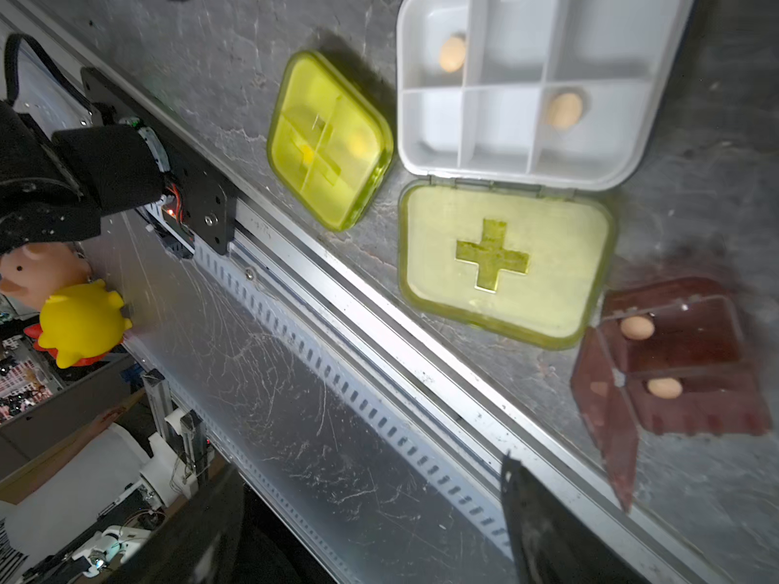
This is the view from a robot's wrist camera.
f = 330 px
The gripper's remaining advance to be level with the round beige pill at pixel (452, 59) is 11.0 cm.
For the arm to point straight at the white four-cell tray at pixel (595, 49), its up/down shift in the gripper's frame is 10.8 cm up.
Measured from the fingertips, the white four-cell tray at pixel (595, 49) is 15.6 cm away.
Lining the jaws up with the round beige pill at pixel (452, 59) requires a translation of 3.1 cm right and 10.9 cm up.
